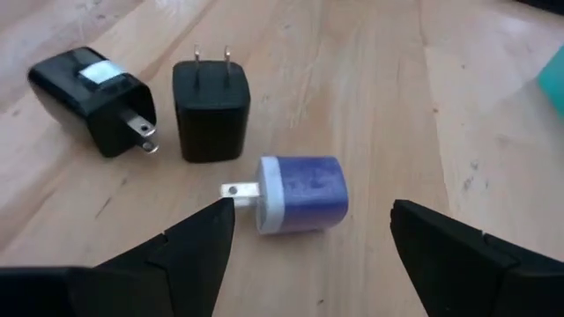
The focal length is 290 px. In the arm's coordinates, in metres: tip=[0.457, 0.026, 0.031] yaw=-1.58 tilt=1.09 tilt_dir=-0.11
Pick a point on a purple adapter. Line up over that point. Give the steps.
Purple adapter: at (301, 195)
Where the gripper would land: (305, 217)
Offset right in the picture ≈ -0.003 m
Offset up in the picture ≈ 0.007 m
Picture right, in the arm's axes = (cos(yaw), sin(yaw)) = (cos(-1.58), sin(-1.58)) = (-0.009, -1.000)
Picture up, in the arm's axes = (-sin(yaw), cos(yaw)) = (1.000, -0.009)
Move = offset right · picture right + offset up · picture up = -0.003 · (-0.009, -1.000) + 0.007 · (1.000, -0.009) = (0.007, 0.003) m
Goal = tip + move = (0.457, 0.026) + (0.007, 0.003) = (0.464, 0.029) m
Length of the move = √(0.007² + 0.003²) = 0.008 m
Lined up before moving (within 0.02 m)? 0.008 < 0.02, so yes
